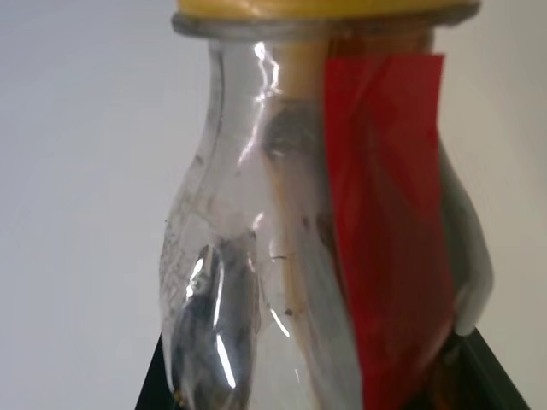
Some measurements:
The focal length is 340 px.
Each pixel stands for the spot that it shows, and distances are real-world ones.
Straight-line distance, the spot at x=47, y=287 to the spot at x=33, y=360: 0.077 m.
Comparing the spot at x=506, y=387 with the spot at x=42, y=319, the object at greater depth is the spot at x=42, y=319.
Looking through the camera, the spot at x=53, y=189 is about 0.314 m away.
